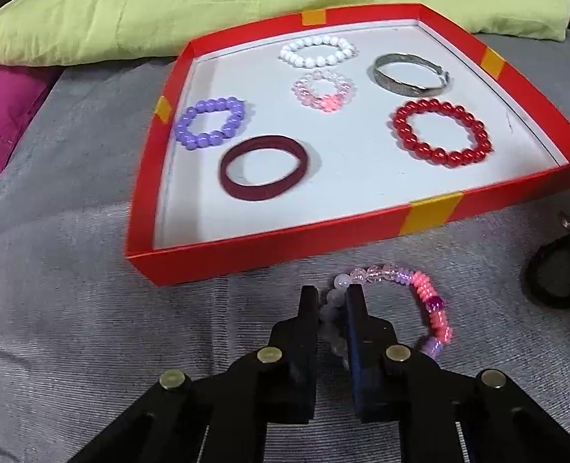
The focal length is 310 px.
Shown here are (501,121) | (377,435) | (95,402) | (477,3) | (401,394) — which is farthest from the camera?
(477,3)

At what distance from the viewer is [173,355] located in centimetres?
12.9

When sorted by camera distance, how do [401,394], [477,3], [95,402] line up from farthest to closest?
[477,3], [95,402], [401,394]

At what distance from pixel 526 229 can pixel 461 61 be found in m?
0.191

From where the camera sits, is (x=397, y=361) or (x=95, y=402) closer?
(x=397, y=361)

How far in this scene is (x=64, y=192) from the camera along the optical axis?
0.696 feet

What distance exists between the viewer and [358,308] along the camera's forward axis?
105 mm

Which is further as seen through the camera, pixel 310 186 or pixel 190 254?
pixel 310 186

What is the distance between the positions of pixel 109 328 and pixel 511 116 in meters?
0.298

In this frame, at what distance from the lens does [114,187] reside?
7.93 inches

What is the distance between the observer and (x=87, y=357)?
13.2 centimetres

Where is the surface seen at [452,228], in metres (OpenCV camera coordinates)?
(0.083, 0.000, 0.139)

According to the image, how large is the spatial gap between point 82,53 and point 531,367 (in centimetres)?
47.5

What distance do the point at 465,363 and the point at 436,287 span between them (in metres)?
0.037

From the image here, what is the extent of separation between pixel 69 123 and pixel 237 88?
0.212 m

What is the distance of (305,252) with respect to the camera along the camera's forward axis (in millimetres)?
139

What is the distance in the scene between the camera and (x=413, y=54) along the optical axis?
222 millimetres

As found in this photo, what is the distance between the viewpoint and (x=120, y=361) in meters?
0.130

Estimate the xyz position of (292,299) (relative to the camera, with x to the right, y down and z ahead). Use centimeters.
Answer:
(0.3, 3.0, 13.6)

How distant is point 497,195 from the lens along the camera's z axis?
12.4cm

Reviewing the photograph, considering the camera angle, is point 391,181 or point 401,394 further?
point 391,181

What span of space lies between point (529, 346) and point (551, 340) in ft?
0.045

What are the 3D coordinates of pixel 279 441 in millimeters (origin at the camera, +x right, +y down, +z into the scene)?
(-5, 82, 102)
